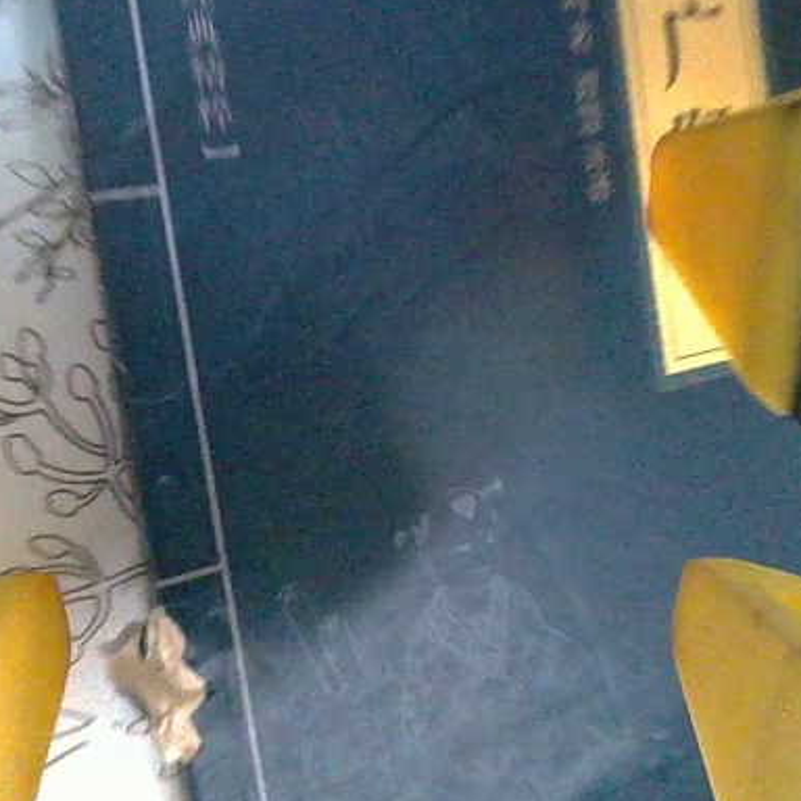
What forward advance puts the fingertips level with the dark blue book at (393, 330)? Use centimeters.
3.4 cm

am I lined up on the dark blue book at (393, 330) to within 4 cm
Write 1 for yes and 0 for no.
1

